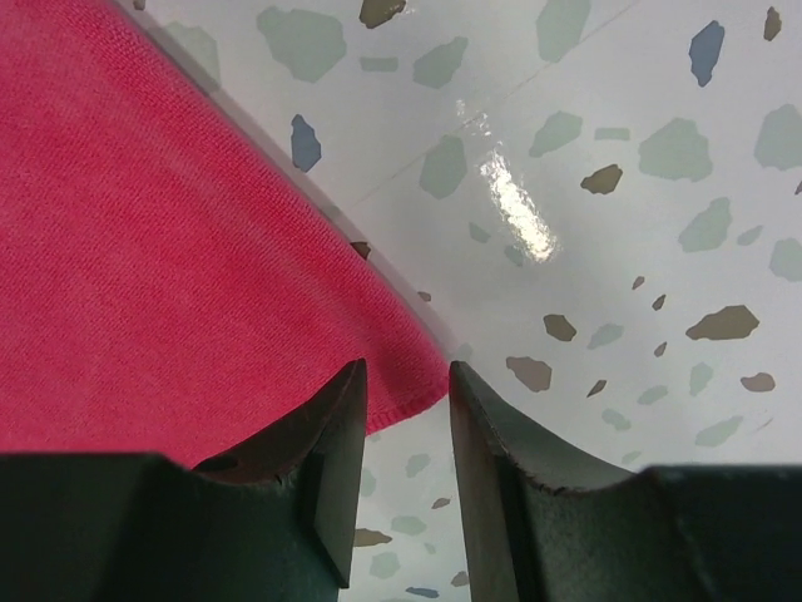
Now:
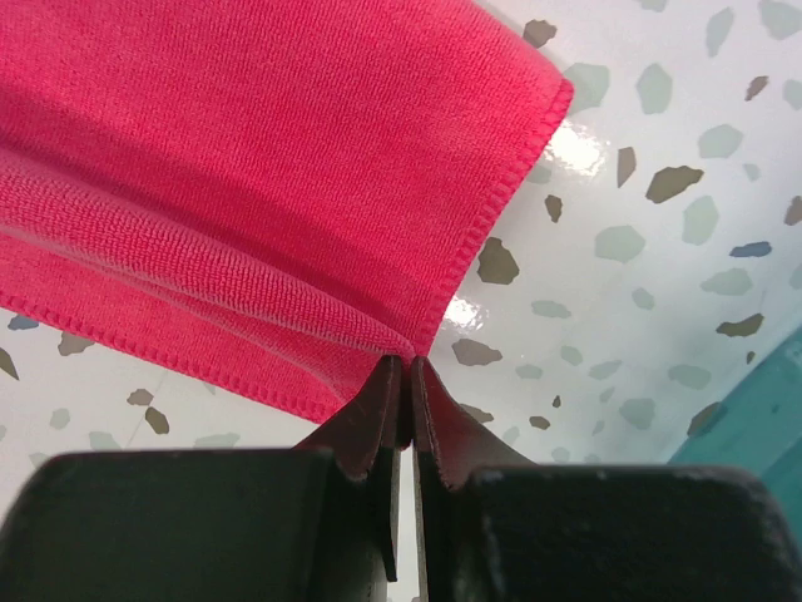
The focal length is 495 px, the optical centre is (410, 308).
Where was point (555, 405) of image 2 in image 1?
out of view
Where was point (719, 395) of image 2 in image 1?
out of view
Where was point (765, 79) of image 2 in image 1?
[448, 501]
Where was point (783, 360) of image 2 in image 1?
out of view
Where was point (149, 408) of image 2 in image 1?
out of view
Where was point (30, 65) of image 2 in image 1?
out of view
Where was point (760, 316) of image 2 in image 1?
out of view
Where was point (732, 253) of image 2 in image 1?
[408, 590]
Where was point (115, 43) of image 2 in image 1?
out of view
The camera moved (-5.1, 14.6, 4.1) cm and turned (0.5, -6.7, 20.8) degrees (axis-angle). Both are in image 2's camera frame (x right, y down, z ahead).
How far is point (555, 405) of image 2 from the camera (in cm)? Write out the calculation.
Same point in image 1: out of view, so can't triangulate
Estimated depth ≈ 21.5 cm
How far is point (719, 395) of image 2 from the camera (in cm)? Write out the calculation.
Same point in image 1: out of view, so can't triangulate
Estimated depth ≈ 21.8 cm
